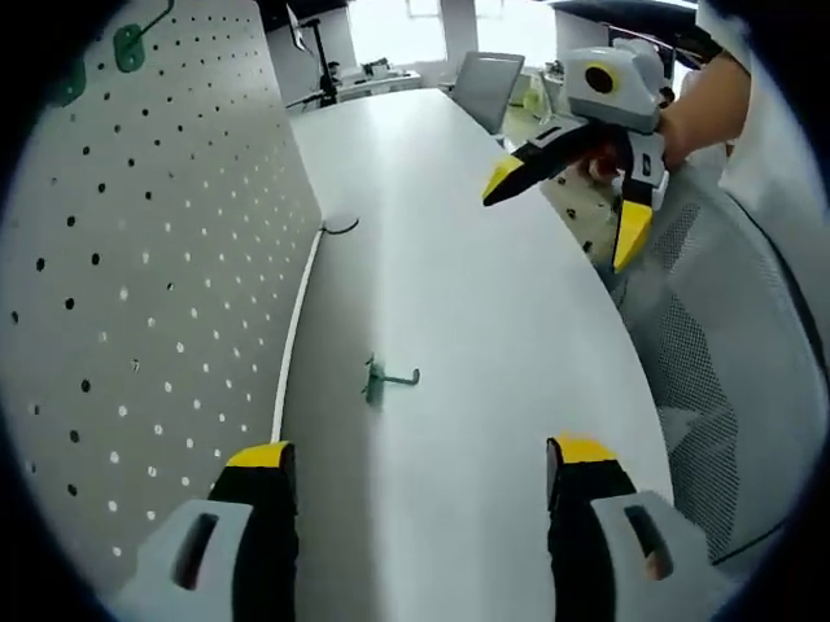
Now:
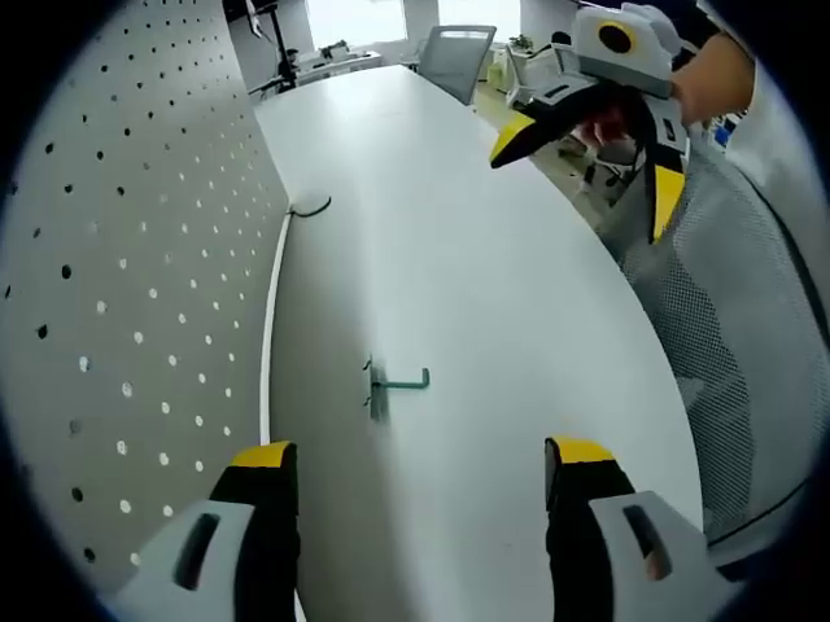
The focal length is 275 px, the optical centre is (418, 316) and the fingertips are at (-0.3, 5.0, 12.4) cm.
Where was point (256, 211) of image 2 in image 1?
[278, 222]
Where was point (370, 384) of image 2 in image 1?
[369, 376]
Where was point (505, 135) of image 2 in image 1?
[497, 175]
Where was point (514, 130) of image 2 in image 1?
[505, 171]
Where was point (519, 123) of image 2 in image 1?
[510, 165]
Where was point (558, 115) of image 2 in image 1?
[547, 157]
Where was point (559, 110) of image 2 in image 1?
[548, 152]
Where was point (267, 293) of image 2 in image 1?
[294, 302]
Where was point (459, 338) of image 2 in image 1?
[452, 347]
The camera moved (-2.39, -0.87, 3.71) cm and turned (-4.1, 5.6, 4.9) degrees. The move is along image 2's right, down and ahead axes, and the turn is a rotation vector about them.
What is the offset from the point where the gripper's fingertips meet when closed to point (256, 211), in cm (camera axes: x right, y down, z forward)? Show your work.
Match in image 1: (278, 222)
Lens distortion: too large to triangulate
Depth ≈ 21.9 cm
Right of the camera ≈ -15.7 cm
Down from the camera ≈ -10.1 cm
From the fingertips = (right, down, depth) - fingertips = (-15.7, -10.1, 21.9) - (-0.3, 5.0, 12.4) = (-15.4, -15.1, 9.5) cm
Between the fingers? no
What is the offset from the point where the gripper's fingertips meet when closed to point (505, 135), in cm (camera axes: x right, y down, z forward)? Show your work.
Match in image 1: (497, 175)
Lens distortion: too large to triangulate
Depth ≈ 15.1 cm
Right of the camera ≈ 5.9 cm
Down from the camera ≈ -12.4 cm
From the fingertips = (right, down, depth) - fingertips = (5.9, -12.4, 15.1) - (-0.3, 5.0, 12.4) = (6.2, -17.4, 2.7) cm
Between the fingers? no
